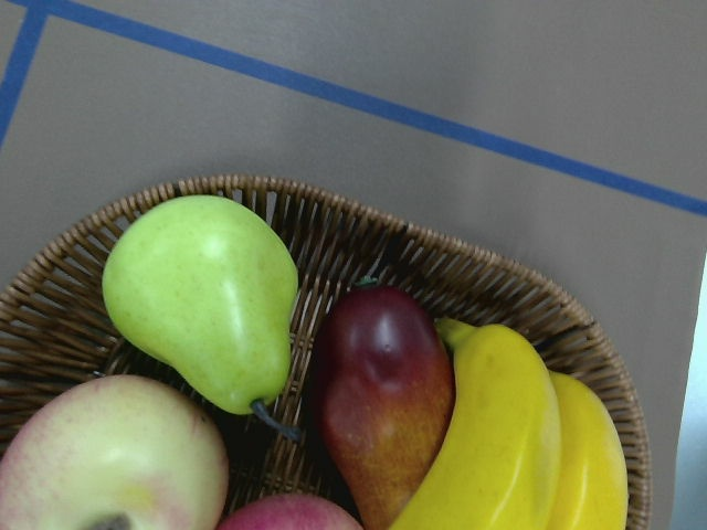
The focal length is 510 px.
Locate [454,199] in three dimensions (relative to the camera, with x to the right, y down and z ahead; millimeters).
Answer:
(57, -36, 290)

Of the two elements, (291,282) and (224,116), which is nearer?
(291,282)

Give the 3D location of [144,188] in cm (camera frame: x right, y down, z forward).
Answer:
(-10.5, -3.8, 25.6)

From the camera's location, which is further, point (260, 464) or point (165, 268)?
point (260, 464)

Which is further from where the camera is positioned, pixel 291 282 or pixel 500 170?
pixel 500 170

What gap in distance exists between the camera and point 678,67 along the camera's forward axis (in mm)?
325

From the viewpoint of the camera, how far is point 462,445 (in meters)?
0.183

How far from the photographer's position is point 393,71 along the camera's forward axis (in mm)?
286

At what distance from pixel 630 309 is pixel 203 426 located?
0.836ft

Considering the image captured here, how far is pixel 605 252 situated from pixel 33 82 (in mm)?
325

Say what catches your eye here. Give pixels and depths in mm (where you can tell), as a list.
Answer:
- dark red fruit [381, 381]
- green pear [199, 298]: 186 mm
- basket bananas [504, 442]: 177 mm

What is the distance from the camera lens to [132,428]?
0.587ft

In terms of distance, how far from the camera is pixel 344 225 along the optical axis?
239 millimetres

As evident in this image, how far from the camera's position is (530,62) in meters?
0.304

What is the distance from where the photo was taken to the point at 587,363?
25.8 centimetres

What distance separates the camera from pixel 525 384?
0.192 m

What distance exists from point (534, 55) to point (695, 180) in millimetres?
132

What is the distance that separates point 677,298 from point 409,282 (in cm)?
18.4
